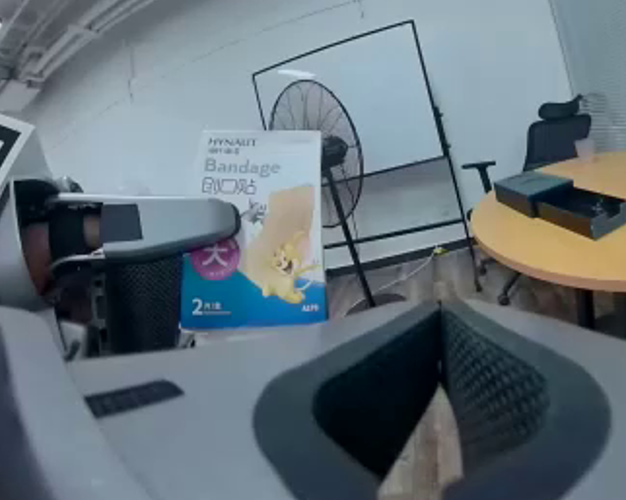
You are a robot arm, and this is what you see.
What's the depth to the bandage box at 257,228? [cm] 20.8cm
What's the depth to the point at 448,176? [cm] 191.1cm
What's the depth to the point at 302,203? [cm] 20.8cm
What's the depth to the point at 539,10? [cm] 113.1cm
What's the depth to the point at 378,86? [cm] 156.9cm
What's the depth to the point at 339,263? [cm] 255.9cm
